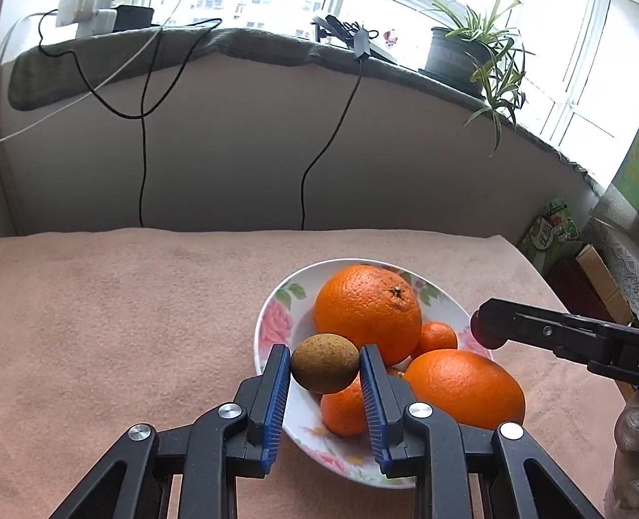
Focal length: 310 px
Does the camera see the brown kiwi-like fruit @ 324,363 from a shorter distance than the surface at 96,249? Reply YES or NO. YES
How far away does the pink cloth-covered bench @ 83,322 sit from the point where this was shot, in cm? 17 cm
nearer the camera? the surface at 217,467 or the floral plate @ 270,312 The surface at 217,467
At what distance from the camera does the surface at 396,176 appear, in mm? 471 mm
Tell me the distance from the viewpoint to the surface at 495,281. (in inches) 13 in
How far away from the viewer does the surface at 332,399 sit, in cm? 15 cm
